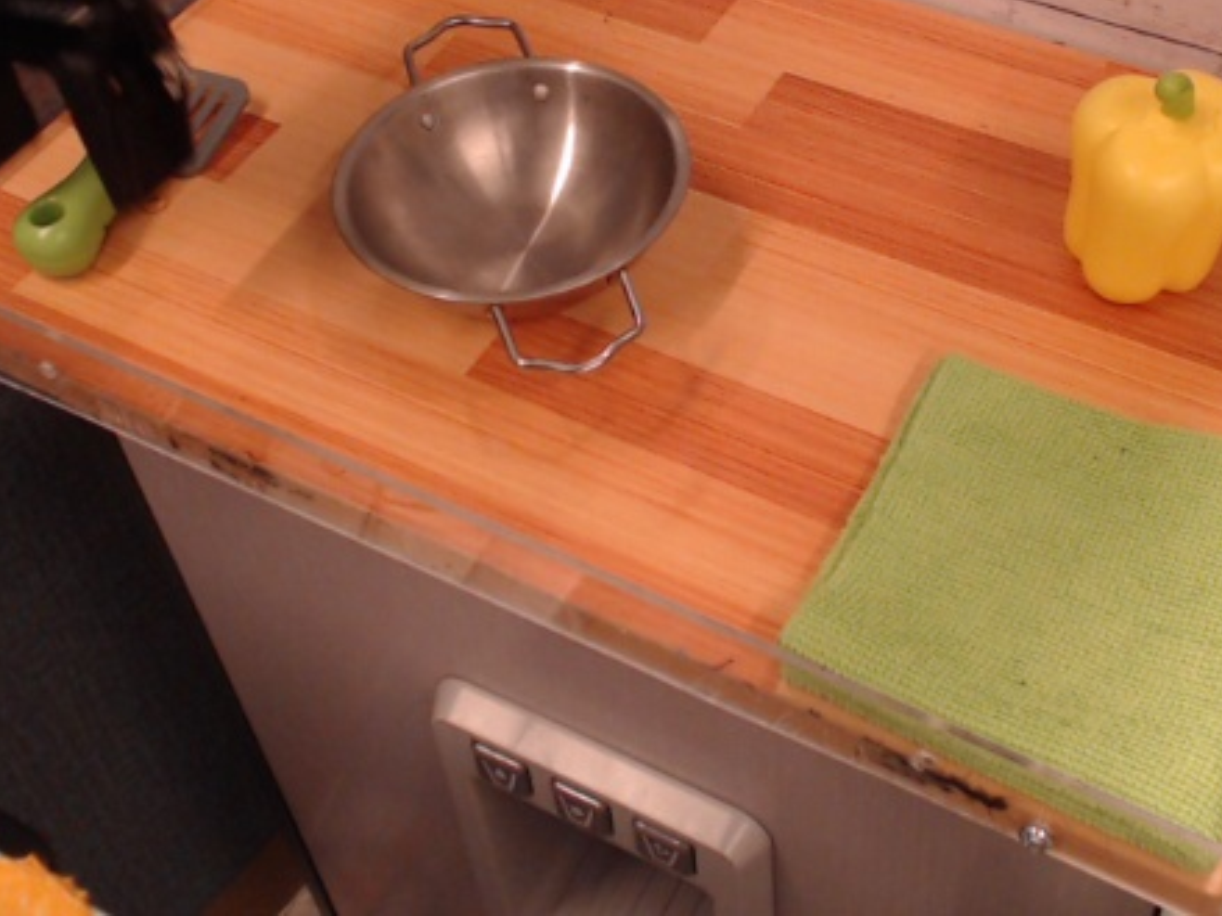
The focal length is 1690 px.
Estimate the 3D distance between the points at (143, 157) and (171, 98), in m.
0.02
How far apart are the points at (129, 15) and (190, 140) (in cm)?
5.0
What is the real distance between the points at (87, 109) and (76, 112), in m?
0.005
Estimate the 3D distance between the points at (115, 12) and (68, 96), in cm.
2.4
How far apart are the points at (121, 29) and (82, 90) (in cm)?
1.8
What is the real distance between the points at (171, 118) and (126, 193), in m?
0.02
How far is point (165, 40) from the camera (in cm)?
41.3
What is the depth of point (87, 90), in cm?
40.8
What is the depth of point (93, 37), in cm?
40.9
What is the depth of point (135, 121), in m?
0.42
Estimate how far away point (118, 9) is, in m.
0.41
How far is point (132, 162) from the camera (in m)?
0.42
